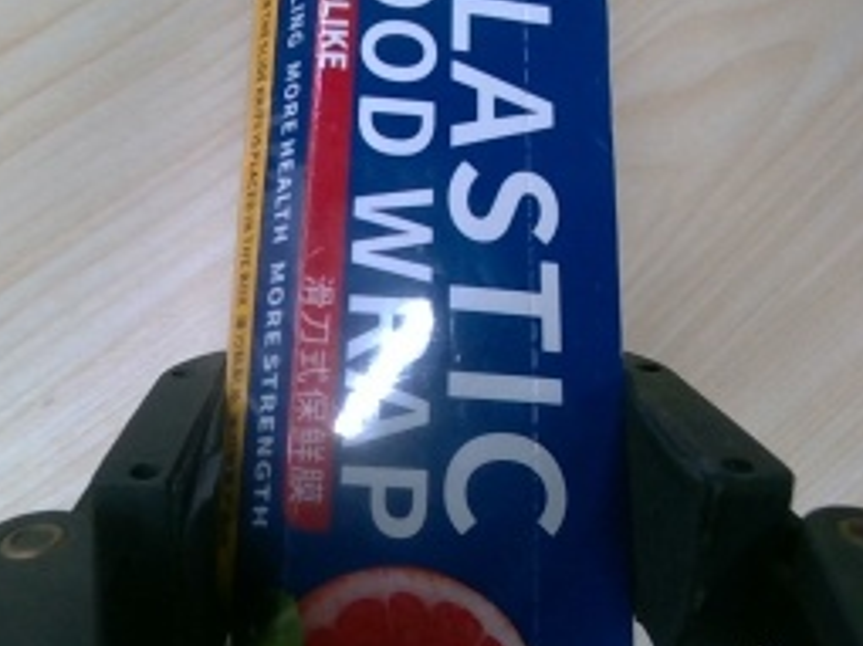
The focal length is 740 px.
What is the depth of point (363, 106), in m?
0.09
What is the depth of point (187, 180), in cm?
19.0
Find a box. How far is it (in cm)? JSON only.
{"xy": [424, 539], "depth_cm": 7.7}
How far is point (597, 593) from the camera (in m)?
0.08
